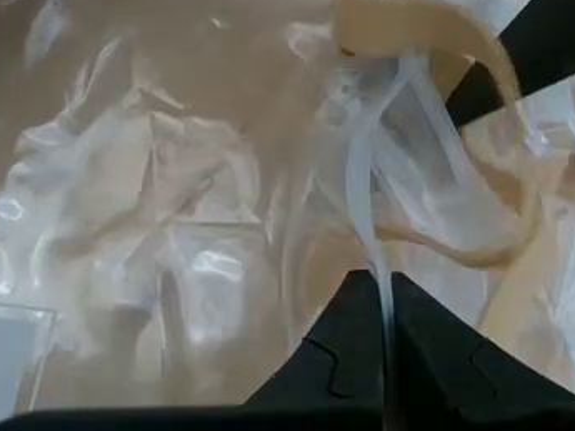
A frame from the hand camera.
Question: Can you tell how far the spot at 49,198 is from the camera?
Answer: about 131 mm

Question: What's the camera depth reading for the spot at 12,207?
Answer: about 128 mm

Question: closer one? the spot at 384,57 / the spot at 205,258
Answer: the spot at 205,258

